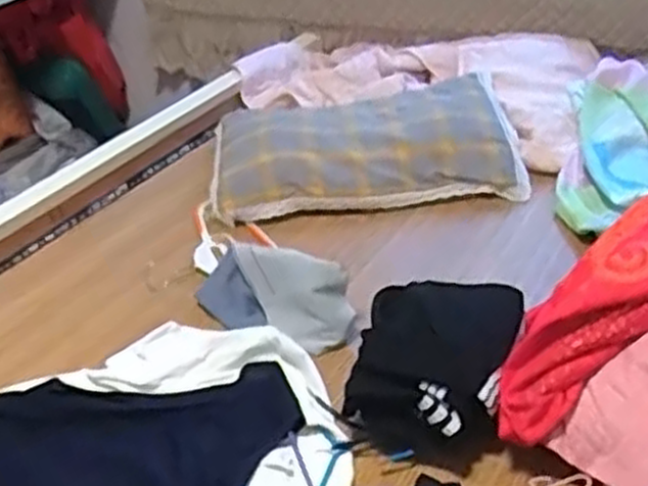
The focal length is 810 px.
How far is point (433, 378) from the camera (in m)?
0.914
